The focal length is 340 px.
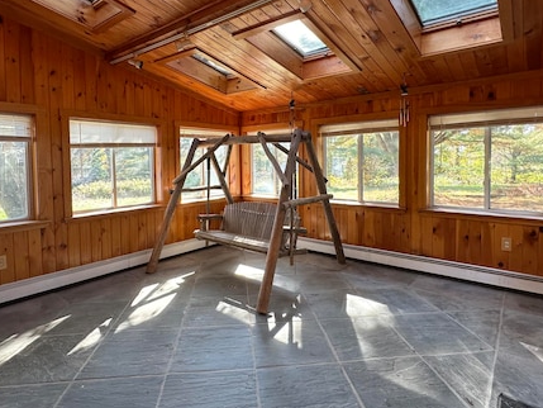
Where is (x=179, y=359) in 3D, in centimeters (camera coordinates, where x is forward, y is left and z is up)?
(250, 65, -107)

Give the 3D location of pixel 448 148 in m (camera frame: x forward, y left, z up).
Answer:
(3.90, -2.02, 0.65)

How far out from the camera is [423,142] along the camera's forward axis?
13.1 feet

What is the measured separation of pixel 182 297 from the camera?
3.57 m

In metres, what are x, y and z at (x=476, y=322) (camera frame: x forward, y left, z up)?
(2.99, -1.71, -0.97)

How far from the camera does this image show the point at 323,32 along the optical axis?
2863mm

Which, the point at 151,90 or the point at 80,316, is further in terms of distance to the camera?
the point at 151,90

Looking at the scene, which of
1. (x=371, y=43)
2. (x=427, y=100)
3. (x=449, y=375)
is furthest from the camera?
(x=427, y=100)

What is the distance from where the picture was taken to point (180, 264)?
4679 mm

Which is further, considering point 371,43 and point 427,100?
point 427,100

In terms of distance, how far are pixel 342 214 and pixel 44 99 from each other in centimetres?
386

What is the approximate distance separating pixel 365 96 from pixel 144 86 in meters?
2.89

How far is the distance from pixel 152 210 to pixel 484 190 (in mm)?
4059

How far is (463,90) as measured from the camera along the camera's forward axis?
144 inches

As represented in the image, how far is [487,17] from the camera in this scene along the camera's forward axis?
2802mm

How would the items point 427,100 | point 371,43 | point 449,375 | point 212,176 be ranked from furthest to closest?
point 212,176 → point 427,100 → point 371,43 → point 449,375

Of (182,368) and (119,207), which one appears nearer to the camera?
(182,368)

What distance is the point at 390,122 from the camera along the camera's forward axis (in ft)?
14.0

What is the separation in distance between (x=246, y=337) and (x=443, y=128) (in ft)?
10.2

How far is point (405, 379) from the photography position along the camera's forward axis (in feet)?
7.46

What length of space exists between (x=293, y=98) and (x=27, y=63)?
10.4ft

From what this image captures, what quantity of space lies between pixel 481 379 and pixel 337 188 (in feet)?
9.92

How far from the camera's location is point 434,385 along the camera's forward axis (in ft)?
7.26
